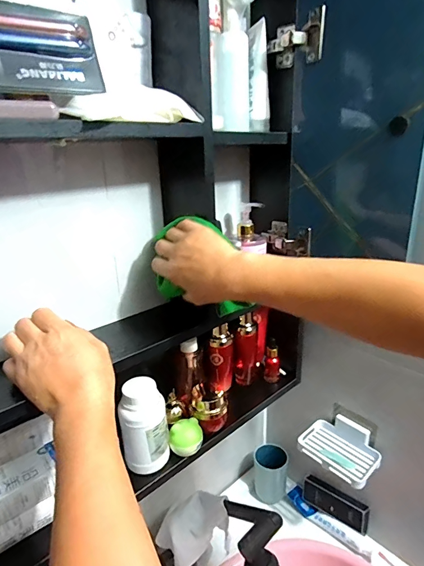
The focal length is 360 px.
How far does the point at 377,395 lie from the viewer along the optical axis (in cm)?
80.4

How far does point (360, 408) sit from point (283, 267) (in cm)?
60.9

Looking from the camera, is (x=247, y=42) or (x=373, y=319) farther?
(x=247, y=42)

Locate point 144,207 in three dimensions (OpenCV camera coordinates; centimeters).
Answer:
(-9.5, -10.7, 51.1)

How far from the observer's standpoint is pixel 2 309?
0.422 metres

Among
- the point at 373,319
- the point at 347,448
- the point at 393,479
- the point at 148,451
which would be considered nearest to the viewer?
the point at 373,319

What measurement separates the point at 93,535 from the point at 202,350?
0.342 m

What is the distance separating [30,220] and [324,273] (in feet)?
1.080

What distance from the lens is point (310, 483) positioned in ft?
2.552

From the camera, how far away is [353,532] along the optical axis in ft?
2.294

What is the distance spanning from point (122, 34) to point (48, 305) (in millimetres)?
332

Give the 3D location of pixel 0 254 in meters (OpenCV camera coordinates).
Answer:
(-0.237, -0.032, 0.406)

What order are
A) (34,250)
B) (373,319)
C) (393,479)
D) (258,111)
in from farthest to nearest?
(393,479), (258,111), (34,250), (373,319)

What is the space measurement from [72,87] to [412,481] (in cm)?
91.0

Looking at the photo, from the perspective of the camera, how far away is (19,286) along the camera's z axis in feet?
1.413

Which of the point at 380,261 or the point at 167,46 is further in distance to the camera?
the point at 167,46

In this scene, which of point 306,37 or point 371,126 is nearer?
point 306,37

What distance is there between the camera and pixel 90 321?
49.8cm

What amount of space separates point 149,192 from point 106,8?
210 millimetres

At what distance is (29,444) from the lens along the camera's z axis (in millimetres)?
447

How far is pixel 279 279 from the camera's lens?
370 millimetres

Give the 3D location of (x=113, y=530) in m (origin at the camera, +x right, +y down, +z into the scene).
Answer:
(-0.070, 0.176, 0.258)

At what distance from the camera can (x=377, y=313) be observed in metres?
0.319
